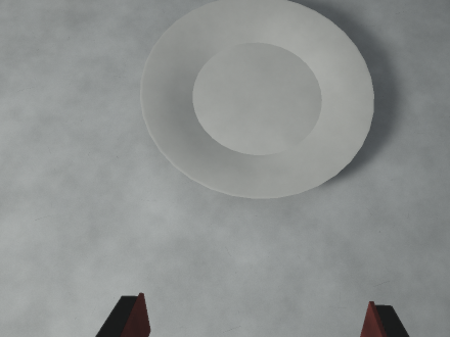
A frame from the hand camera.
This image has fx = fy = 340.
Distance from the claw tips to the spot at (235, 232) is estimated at 23.7 cm.
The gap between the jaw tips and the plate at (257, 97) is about 31.5 cm.
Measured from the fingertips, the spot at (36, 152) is 34.6 cm away.
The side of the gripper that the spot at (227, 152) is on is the left.
